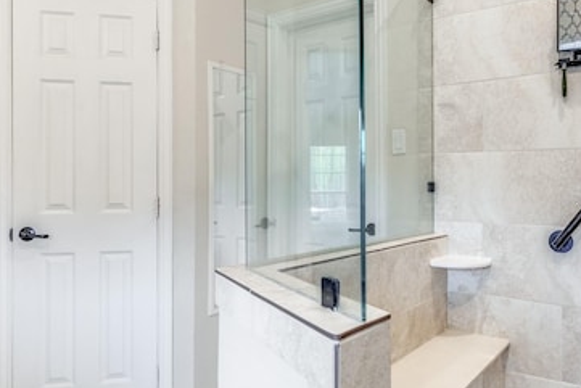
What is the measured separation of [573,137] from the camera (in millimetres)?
1737

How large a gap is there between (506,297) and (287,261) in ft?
3.59

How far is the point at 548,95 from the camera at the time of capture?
180 cm

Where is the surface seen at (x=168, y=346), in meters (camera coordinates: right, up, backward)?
(-0.56, -0.72, -2.37)

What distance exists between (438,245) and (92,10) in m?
1.91

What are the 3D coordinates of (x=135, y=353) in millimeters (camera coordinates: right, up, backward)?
(-705, -746, -2375)

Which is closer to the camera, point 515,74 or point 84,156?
point 515,74

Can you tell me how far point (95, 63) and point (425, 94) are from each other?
153 centimetres

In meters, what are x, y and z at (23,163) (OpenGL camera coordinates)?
(-1.16, 0.14, -2.30)

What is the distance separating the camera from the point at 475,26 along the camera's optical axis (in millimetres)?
2000

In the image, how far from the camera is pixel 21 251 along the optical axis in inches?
90.7

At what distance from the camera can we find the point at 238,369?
132cm

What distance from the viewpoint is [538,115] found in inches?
71.8

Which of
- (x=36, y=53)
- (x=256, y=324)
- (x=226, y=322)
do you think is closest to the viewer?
(x=256, y=324)

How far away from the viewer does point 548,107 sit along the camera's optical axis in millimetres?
1797

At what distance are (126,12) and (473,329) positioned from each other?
2.17 metres

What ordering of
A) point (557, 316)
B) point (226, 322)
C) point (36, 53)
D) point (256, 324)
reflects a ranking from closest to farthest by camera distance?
point (256, 324) < point (226, 322) < point (557, 316) < point (36, 53)

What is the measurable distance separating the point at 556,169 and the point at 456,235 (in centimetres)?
52

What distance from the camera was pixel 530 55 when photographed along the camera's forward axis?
72.6 inches

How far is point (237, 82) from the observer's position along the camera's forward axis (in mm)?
2547

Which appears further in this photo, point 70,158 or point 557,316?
point 70,158

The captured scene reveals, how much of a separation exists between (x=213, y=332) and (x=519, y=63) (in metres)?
1.91
